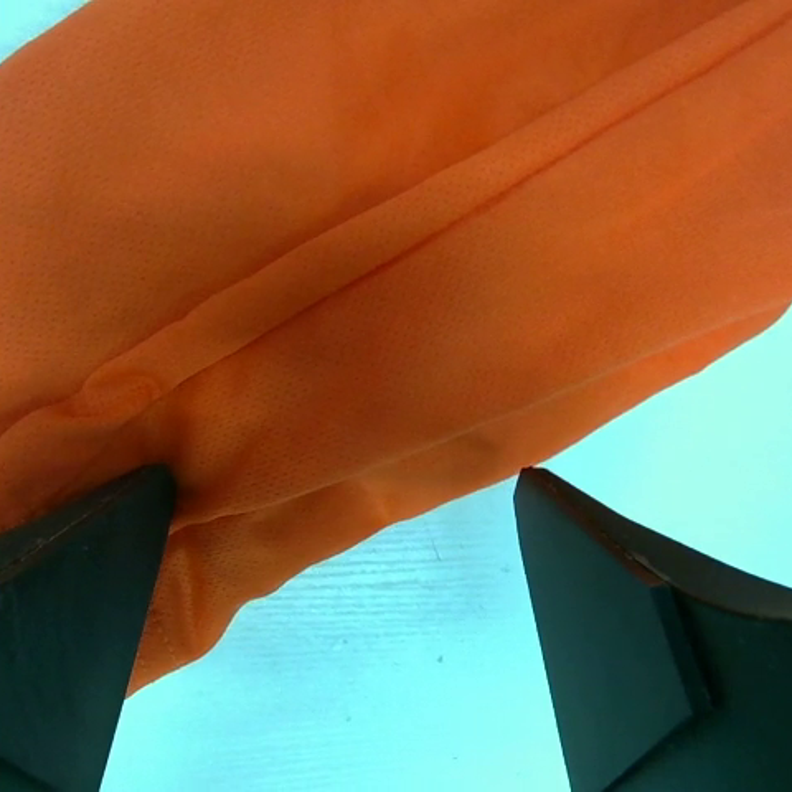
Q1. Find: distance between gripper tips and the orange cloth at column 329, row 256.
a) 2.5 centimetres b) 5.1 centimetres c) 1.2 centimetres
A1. b

